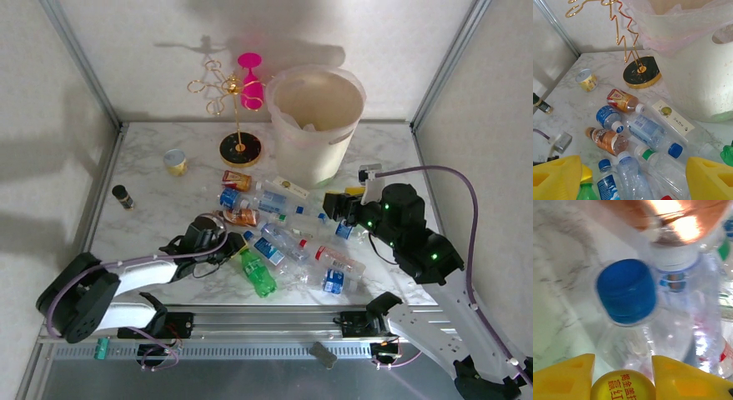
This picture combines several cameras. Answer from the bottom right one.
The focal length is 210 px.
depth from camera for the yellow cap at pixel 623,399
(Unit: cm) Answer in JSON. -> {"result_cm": 7.7}
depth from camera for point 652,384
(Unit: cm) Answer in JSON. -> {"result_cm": 8.3}
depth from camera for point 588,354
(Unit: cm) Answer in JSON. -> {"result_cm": 8.8}
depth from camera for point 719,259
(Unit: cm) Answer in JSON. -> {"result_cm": 18.7}
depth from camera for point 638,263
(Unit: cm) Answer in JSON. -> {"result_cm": 10.4}
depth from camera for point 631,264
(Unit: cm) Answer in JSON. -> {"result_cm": 10.4}
